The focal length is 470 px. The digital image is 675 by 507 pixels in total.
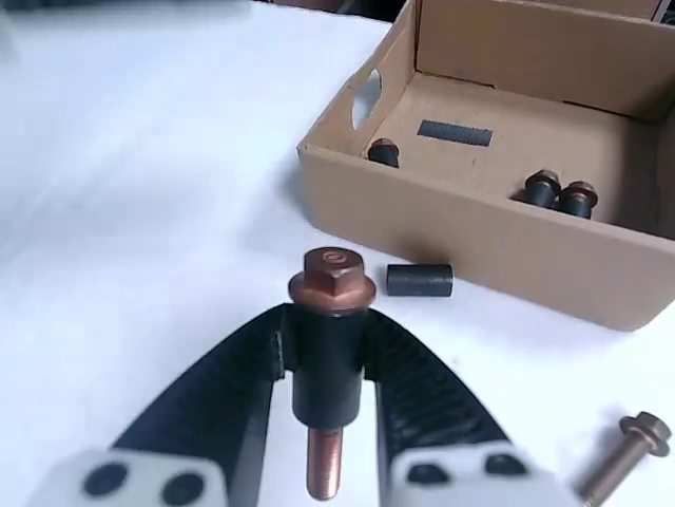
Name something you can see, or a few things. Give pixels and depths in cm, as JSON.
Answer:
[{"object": "sleeved bolt", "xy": [334, 279], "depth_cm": 11.7}]

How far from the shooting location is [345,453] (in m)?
0.212

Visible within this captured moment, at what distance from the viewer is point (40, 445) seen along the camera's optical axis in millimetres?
223

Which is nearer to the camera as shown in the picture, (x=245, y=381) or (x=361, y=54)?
(x=245, y=381)

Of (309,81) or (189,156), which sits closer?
(189,156)

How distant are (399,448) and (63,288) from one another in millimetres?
263

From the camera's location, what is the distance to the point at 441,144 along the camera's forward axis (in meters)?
0.333

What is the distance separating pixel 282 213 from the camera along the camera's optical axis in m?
0.305

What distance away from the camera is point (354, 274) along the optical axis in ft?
0.396

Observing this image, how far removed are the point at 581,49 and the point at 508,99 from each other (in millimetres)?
57

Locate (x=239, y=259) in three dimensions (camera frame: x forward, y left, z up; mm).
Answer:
(284, 64, -3)

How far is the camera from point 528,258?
0.748ft

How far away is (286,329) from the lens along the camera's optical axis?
126mm

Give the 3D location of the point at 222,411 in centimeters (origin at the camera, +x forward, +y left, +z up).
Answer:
(9.1, 2.4, -3.0)

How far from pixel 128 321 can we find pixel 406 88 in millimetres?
260

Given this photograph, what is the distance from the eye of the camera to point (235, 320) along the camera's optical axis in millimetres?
258

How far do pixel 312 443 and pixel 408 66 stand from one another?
30.5 centimetres

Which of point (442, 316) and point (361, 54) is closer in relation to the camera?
point (442, 316)
